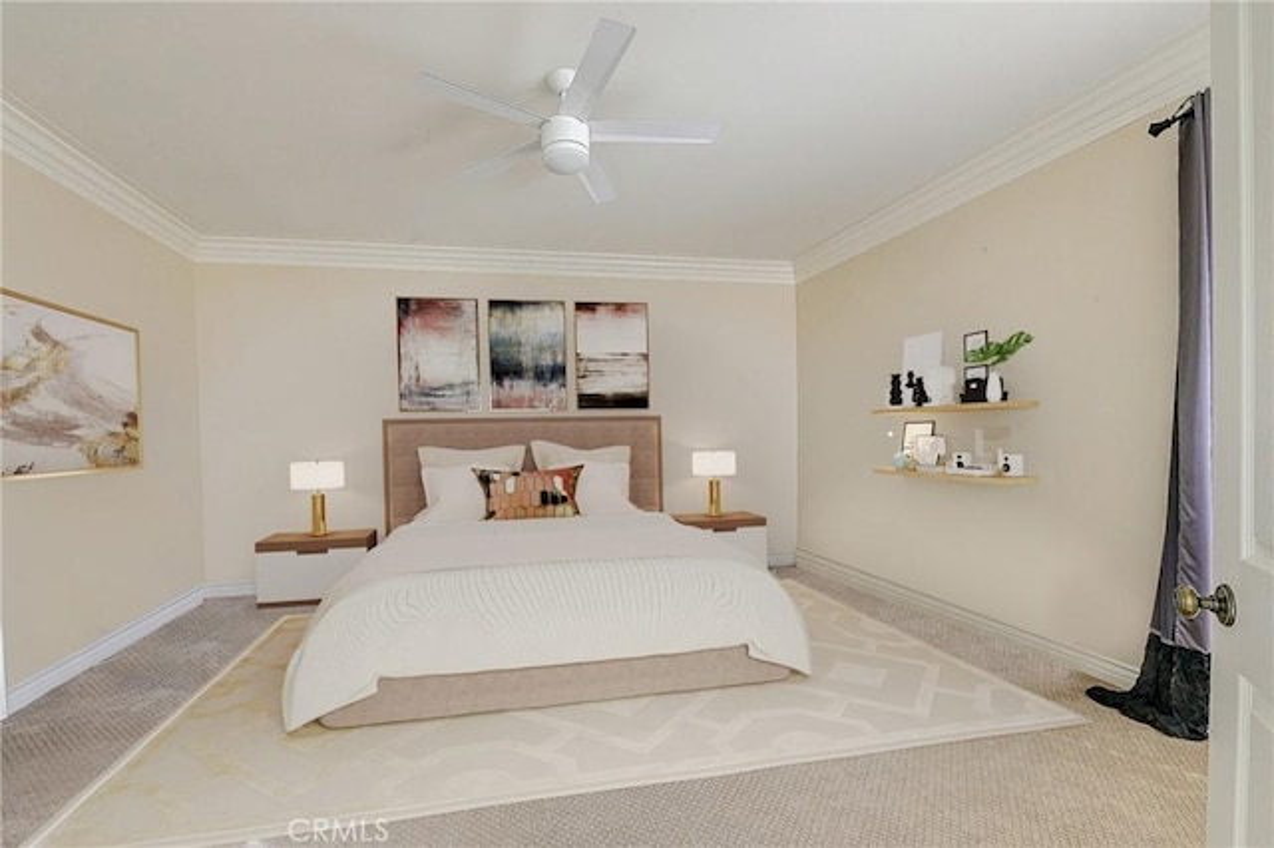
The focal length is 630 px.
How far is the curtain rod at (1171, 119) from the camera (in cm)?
239.5
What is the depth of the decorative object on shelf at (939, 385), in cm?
348.4
